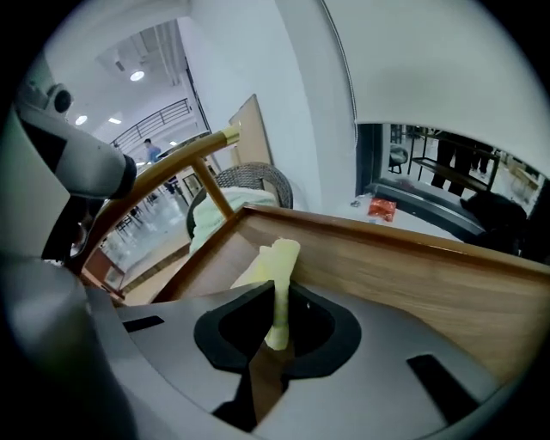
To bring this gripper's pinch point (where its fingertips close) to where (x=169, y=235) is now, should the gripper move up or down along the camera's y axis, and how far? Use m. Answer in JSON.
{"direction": "down", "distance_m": 0.163}

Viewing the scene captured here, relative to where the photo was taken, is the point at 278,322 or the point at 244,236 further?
the point at 244,236

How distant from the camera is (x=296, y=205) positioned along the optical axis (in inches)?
27.94

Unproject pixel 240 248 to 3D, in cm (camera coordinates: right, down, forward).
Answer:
(-5.3, 4.1, 16.2)

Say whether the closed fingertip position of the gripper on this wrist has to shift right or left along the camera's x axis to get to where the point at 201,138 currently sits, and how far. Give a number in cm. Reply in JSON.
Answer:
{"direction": "left", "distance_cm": 10.6}

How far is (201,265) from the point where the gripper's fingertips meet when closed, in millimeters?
115

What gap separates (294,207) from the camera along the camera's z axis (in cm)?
74.5

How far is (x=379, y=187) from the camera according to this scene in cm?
54.1

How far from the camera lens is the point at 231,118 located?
33.33 inches

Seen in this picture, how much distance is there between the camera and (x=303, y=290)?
8.4cm

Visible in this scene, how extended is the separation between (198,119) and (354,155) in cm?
575.5

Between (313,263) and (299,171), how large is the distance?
0.471 m

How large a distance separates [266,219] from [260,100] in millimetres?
616

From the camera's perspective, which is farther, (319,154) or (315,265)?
(319,154)

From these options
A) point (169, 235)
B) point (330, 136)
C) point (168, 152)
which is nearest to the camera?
point (330, 136)

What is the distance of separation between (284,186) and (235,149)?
93.3 cm

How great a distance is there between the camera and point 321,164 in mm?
413

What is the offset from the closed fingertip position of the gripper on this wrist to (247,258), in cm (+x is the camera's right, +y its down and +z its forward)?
(-3.2, -0.5, 4.0)

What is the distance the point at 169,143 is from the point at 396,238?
246.60 inches

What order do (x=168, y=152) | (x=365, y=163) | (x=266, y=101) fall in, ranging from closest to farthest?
(x=266, y=101) → (x=365, y=163) → (x=168, y=152)

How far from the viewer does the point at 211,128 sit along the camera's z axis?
191.6cm

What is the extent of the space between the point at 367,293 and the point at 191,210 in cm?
70.6

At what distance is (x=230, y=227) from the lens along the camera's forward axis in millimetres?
198

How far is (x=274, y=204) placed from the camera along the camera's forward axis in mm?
628

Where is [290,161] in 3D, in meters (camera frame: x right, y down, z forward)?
(0.043, -0.244, 0.544)

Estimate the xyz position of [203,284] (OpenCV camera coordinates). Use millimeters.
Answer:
(-94, 82, 134)

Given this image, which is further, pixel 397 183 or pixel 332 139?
pixel 397 183
